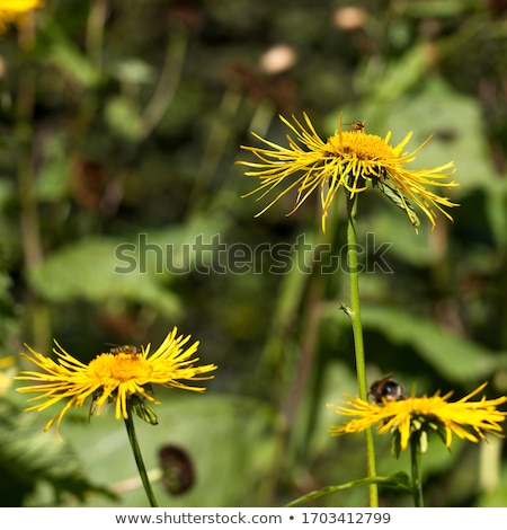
(1) What does the black and yellow bee near (387, 390) measure across? Report lengths in cm.
Solution: 0.9cm
(2) The green leaf near (99, 277) or the flower center near (359, 146), which one's closer?
(A) the flower center
(B) the green leaf
Solution: A
(3) What is the maximum extent of the flower center near (359, 146)? Report lengths in cm.
Solution: 2.5cm
(4) The green leaf near (99, 277) and the black and yellow bee near (387, 390): distance?
(A) 107.7cm
(B) 52.4cm
Solution: B
